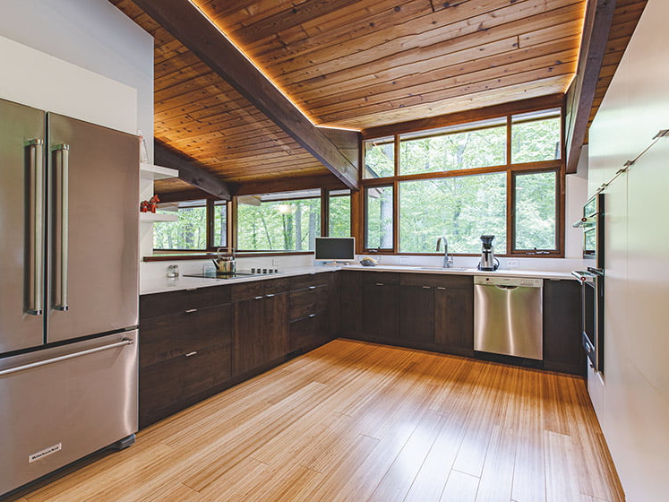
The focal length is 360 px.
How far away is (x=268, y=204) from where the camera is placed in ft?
21.8

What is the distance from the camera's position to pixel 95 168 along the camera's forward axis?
194 cm

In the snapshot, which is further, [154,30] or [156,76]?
[156,76]

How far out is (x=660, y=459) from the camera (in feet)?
3.70

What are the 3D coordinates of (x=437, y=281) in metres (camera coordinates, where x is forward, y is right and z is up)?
(4.06, 1.18, -0.34)

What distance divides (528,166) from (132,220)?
13.5ft

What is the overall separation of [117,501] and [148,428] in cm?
70

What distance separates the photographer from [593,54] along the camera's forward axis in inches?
95.7

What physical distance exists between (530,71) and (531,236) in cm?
178

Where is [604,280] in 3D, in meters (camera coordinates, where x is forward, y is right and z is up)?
(2.10, 1.58, -0.17)

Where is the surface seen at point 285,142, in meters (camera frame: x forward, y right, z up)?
(5.09, -0.70, 1.55)

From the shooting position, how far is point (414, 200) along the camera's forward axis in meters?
4.95

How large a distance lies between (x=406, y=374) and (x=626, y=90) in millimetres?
2685

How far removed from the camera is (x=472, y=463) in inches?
78.5

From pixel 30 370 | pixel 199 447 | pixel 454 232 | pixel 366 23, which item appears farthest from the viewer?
pixel 454 232

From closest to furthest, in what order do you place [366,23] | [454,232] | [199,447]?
[199,447]
[366,23]
[454,232]

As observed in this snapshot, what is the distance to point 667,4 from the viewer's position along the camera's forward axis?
3.56 ft

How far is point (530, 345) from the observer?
359 centimetres

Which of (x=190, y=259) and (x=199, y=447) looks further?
(x=190, y=259)

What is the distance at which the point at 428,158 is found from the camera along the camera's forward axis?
190 inches

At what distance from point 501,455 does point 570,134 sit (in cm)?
304

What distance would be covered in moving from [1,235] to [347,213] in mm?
4402

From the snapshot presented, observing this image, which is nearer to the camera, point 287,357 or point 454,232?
point 287,357
